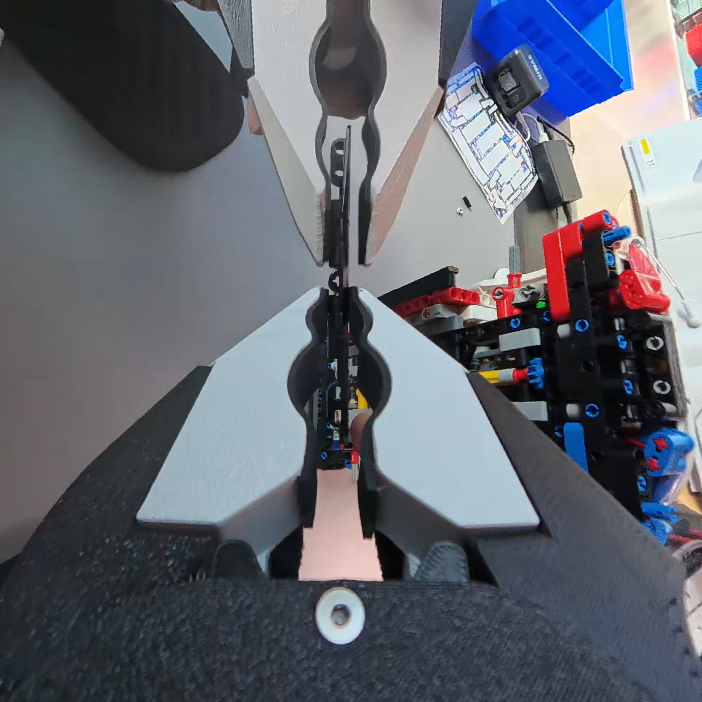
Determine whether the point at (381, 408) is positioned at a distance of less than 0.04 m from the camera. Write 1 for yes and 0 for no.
0
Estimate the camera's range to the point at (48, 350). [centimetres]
26.7 cm
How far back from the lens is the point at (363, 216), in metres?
0.138 m
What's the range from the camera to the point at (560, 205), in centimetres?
64.6 cm
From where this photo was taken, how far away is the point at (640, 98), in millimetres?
3065 mm
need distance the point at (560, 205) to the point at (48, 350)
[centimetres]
69.4 cm
